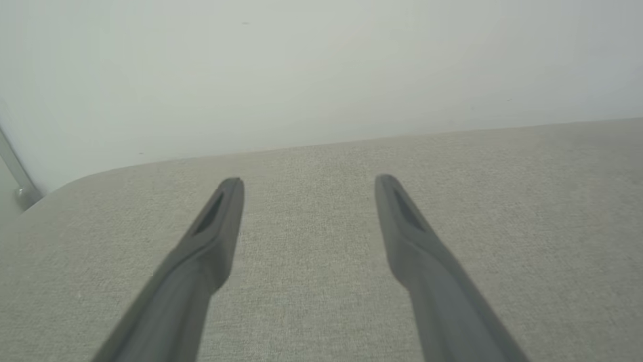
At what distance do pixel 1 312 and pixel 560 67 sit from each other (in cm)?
85.7

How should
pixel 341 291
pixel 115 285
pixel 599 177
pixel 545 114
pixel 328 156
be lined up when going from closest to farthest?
pixel 341 291, pixel 115 285, pixel 599 177, pixel 328 156, pixel 545 114

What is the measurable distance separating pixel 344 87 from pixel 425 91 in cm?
15.5

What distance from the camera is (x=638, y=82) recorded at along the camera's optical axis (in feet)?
1.996

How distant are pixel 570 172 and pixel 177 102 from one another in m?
0.639

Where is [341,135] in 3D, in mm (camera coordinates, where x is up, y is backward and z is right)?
(92, -666, 43)

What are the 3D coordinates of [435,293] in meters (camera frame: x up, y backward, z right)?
(-0.023, -0.069, 0.024)

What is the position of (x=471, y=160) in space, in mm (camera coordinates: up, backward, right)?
(25, -388, 179)

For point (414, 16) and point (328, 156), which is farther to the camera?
point (414, 16)

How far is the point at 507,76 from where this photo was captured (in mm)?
606

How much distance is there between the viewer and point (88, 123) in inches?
26.27

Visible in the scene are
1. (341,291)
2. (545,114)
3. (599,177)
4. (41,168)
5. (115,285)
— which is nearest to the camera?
(341,291)

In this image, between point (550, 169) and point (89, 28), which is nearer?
point (550, 169)

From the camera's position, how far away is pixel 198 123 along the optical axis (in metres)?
0.661

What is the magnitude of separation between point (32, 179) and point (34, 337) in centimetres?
68.4

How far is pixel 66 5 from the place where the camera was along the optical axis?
55.0cm

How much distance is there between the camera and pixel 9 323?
0.263m

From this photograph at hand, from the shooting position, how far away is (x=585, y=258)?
0.248 m

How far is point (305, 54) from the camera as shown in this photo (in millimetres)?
589

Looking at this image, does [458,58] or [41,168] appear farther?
[41,168]

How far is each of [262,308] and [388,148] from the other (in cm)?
27.7

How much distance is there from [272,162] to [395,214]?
372 mm

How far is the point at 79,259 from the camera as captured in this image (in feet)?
1.039
